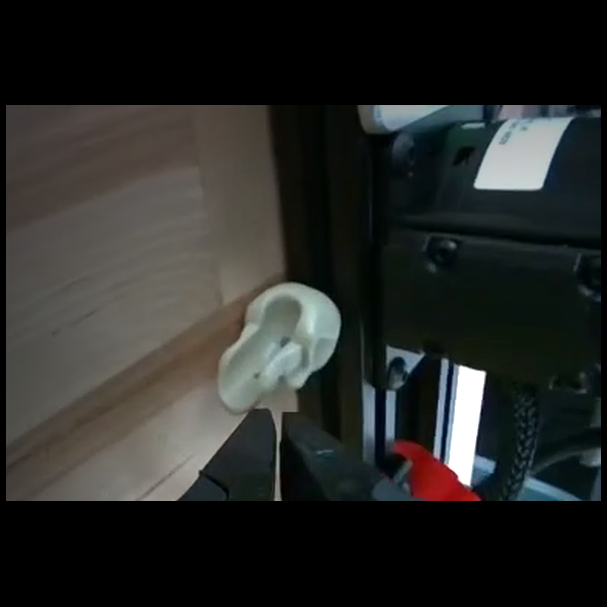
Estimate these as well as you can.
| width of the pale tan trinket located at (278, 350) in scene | 0.019 metres. |
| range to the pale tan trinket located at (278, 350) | 0.104 metres. |
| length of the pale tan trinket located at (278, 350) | 0.031 metres. |
